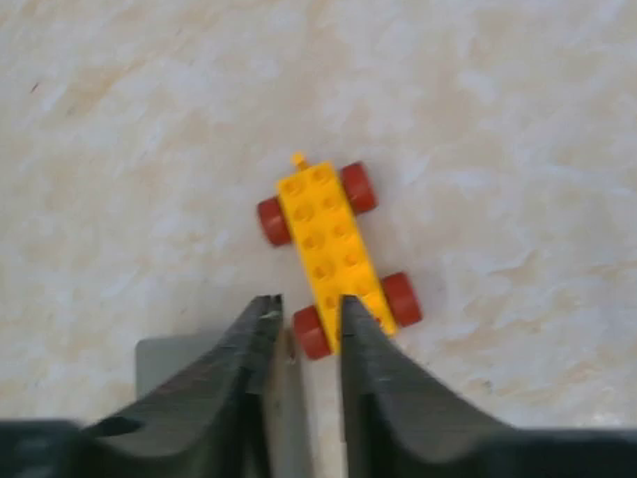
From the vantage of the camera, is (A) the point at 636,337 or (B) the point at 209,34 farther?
(B) the point at 209,34

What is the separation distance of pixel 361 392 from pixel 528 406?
9.11 inches

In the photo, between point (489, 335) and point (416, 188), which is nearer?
point (489, 335)

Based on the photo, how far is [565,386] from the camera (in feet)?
0.95

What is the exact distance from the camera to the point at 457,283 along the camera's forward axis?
12.34 inches

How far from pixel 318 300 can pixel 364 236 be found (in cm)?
5.2

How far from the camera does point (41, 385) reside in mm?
349

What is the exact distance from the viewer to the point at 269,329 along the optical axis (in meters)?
0.12

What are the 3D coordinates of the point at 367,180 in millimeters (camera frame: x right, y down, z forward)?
(25, -30, 314)

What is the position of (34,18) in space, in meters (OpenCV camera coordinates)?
(-0.200, -0.155, 0.420)

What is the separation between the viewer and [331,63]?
36.1 centimetres

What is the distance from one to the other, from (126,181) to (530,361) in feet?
0.83

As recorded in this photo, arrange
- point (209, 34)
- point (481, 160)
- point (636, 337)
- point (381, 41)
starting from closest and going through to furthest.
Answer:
1. point (636, 337)
2. point (481, 160)
3. point (381, 41)
4. point (209, 34)

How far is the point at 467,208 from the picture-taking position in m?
0.32

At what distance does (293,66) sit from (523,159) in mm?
147

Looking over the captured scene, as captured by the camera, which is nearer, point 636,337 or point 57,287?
point 636,337

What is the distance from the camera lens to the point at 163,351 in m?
0.30

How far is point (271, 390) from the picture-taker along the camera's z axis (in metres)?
0.10

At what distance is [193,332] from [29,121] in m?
0.19

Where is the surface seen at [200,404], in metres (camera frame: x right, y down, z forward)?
(-0.016, 0.022, 0.082)

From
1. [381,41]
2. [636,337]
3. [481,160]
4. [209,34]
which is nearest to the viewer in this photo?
[636,337]

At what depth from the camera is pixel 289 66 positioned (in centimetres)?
36.7

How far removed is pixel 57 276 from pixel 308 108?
18.2 centimetres
